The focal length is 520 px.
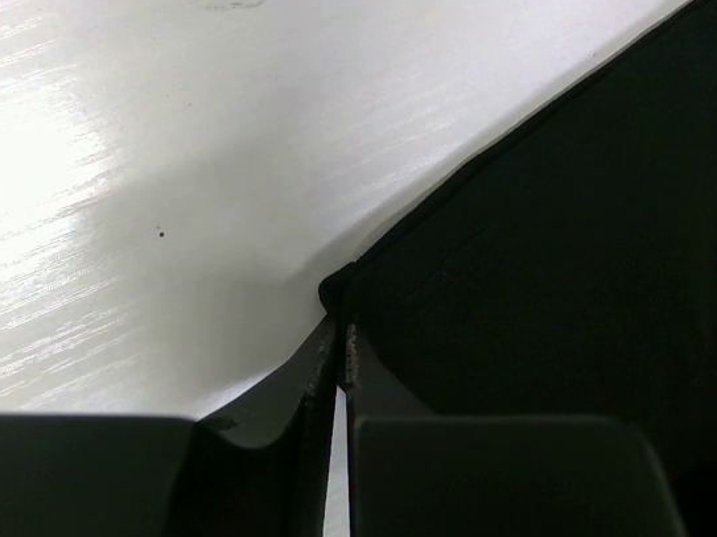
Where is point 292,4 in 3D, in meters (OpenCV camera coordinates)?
(-0.016, -0.063, 0.123)

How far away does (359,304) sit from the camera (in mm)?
148

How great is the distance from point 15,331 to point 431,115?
0.12 meters

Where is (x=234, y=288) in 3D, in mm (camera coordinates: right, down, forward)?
(-33, 5, 138)

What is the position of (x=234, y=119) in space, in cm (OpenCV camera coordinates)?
(-3.0, -3.6, 12.6)

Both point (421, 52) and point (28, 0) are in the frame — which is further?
point (421, 52)

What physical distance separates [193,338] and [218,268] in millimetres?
20

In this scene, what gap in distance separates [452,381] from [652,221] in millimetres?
89

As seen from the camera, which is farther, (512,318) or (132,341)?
(512,318)

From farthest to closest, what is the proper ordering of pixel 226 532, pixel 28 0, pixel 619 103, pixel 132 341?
1. pixel 619 103
2. pixel 132 341
3. pixel 28 0
4. pixel 226 532

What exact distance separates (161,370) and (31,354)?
0.100 ft

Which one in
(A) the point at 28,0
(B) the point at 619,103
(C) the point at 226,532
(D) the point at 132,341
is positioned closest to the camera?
(C) the point at 226,532

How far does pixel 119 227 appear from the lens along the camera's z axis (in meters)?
0.12

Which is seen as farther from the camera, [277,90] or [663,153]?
[663,153]

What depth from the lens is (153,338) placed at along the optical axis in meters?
0.13

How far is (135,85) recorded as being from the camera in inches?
4.60

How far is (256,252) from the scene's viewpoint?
137 millimetres

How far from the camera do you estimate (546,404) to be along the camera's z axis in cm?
18.1

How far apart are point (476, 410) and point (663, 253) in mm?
87

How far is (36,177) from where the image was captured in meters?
0.12

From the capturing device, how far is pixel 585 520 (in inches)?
1.18

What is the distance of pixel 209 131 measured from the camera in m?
0.12

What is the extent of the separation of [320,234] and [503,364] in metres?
0.08
